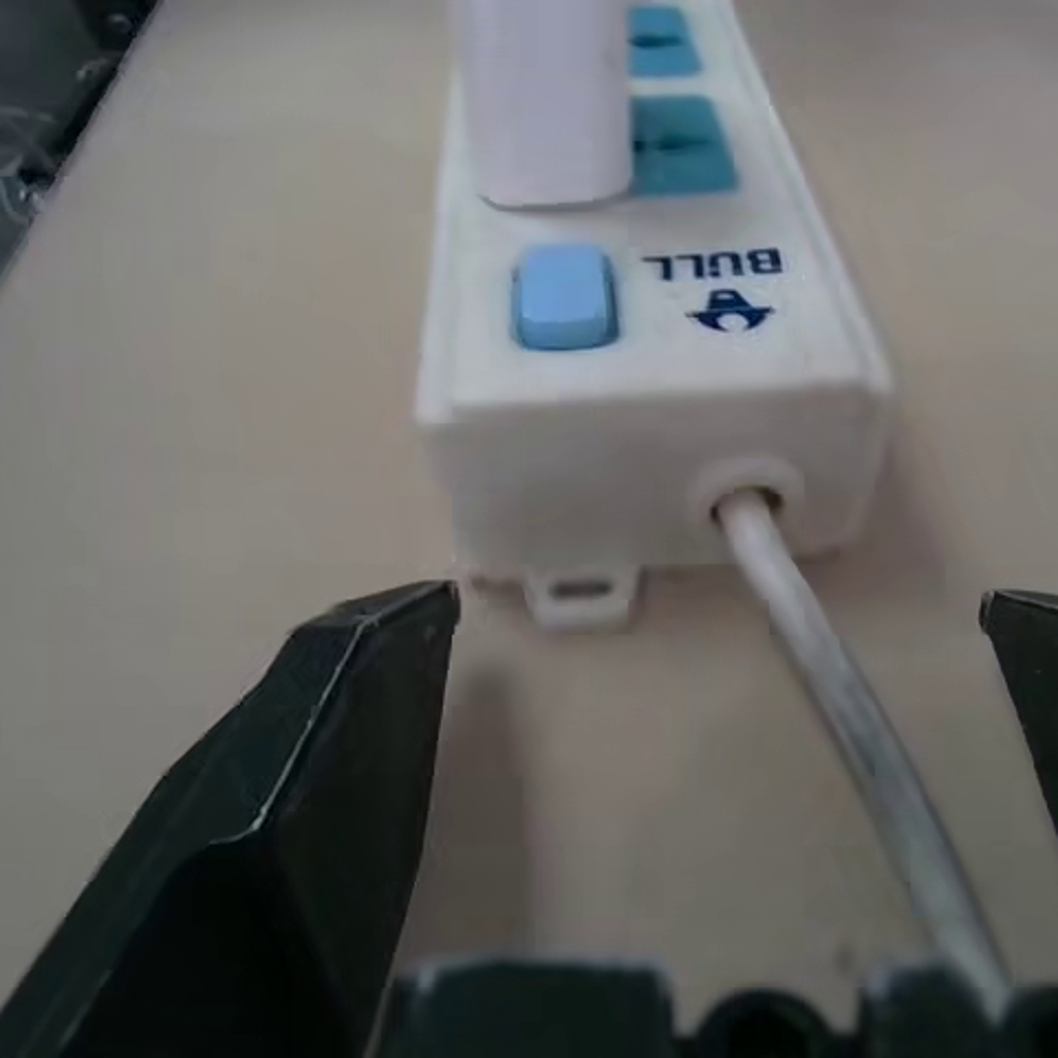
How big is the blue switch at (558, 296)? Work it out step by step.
Real span: about 1.2 cm
Edges: (512, 296), (613, 296)
Span in pixels = 613 - 512 = 101 px
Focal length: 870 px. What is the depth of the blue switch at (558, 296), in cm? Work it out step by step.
Distance = focal length * real span / span in pixels = 870 * 1.2 / 101 = 10.3 cm
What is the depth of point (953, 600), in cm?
11.4
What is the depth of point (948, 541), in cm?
12.1
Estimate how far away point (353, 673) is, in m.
0.070
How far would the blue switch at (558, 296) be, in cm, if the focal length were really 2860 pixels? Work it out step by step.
Distance = focal length * real span / span in pixels = 2860 * 1.2 / 101 = 34.0 cm
